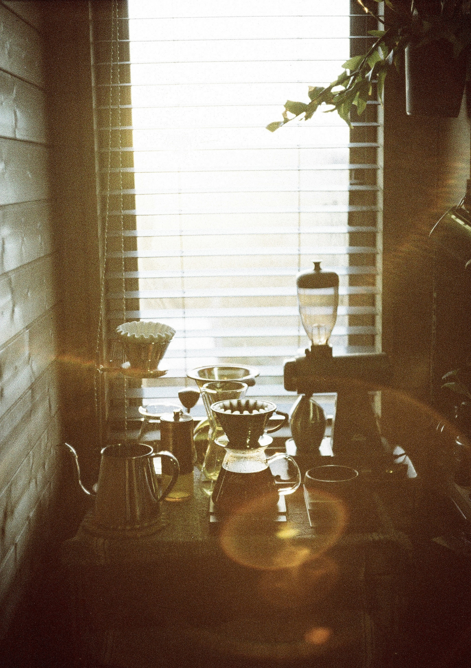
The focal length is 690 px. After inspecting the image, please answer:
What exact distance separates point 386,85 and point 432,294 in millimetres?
646

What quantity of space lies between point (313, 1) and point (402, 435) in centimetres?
138

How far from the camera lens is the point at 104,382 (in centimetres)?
219

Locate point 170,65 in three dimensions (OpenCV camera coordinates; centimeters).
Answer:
(-20, -83, 213)

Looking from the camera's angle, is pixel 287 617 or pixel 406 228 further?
pixel 406 228

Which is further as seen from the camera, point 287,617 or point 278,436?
point 278,436

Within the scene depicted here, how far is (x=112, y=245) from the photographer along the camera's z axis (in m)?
2.21

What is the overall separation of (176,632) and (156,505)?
290mm

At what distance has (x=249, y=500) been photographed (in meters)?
1.60

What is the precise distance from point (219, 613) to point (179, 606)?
0.31ft

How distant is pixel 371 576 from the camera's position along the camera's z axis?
1.60 m

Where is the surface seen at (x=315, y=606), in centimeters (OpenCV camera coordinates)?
(19, 63, 160)

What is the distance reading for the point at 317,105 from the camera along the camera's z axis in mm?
1737

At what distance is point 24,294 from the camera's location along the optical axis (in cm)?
168

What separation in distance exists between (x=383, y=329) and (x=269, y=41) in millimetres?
961

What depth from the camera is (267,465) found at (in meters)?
1.64

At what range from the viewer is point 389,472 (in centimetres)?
182

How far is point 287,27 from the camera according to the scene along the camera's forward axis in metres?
2.12

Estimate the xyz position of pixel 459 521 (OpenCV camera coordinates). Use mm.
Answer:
(575, 482, 1776)

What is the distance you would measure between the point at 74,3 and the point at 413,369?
150 centimetres
